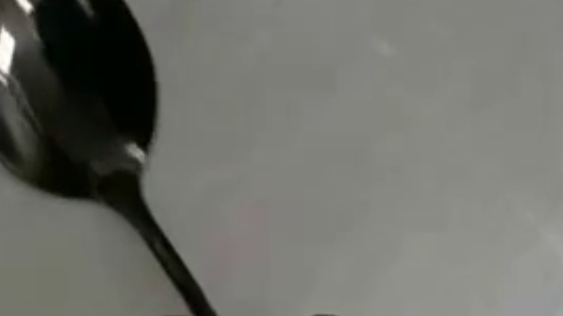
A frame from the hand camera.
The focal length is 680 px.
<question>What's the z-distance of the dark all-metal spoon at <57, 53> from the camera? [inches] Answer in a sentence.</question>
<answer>The depth of the dark all-metal spoon at <57, 53> is 5.3 in.</answer>
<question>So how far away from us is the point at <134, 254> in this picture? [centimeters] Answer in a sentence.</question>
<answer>The point at <134, 254> appears at a camera distance of 14.7 cm.</answer>
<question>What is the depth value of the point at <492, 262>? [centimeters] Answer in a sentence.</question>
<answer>Looking through the camera, the point at <492, 262> is about 19.1 cm away.</answer>
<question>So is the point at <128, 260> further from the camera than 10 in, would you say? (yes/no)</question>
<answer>No.</answer>
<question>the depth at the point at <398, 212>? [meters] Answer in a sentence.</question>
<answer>The point at <398, 212> lies at roughly 0.179 m from the camera.</answer>
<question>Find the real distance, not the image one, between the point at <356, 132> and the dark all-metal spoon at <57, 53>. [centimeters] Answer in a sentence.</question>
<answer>Going straight from the point at <356, 132> to the dark all-metal spoon at <57, 53> covers 7.7 cm.</answer>
